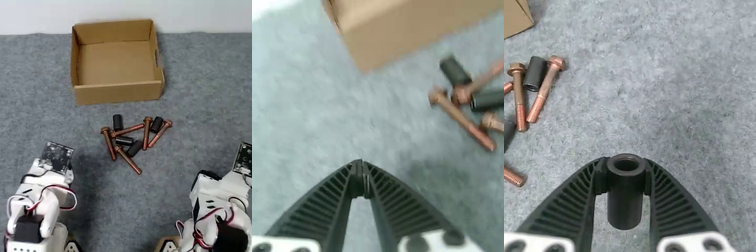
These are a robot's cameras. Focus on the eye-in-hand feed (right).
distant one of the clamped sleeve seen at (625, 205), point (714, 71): Point (714, 71).
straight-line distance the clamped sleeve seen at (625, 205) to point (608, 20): 22.9 cm.
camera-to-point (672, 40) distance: 26.3 cm.
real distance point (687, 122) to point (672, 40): 9.7 cm.
